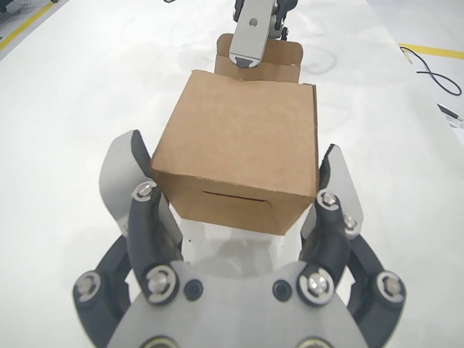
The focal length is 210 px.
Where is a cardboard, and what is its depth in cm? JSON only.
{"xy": [235, 158], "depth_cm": 9.8}
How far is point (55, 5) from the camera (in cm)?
173.0
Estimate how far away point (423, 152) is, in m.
0.21
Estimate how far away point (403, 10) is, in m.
1.73
